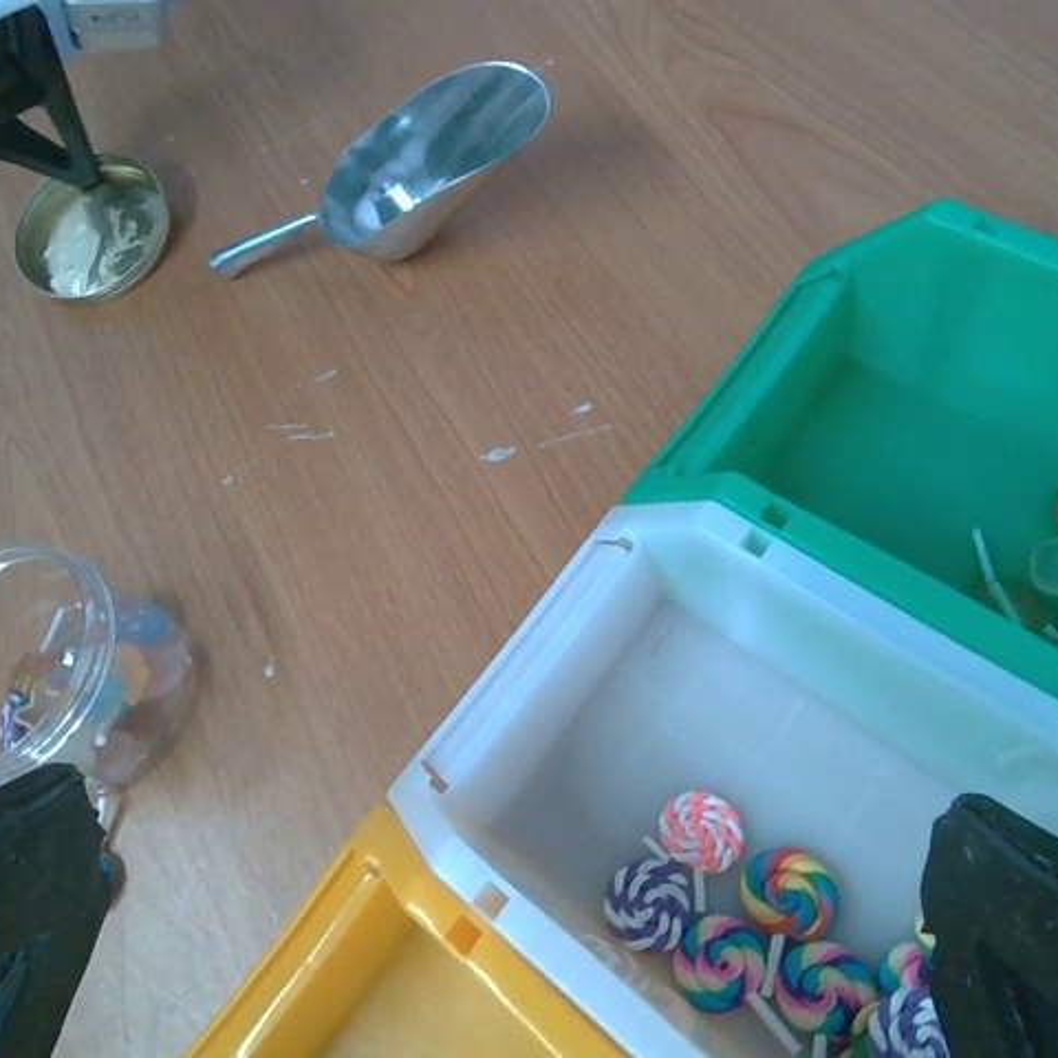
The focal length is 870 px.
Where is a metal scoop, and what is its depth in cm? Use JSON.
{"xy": [417, 164], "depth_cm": 38.7}
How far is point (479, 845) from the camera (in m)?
0.23
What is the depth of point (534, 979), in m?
0.19
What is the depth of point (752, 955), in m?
0.25
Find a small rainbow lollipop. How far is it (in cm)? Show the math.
Position in the image: (785, 887)
Endpoints: (741, 880), (839, 904)
Size in pixels = √((839 - 741)² + (904 - 880)²) = 101 px
Actual size ≈ 2.8 cm
Distance from the camera = focal length × actual size / size in pixels = 870 × 2.8 / 101 = 24.1 cm
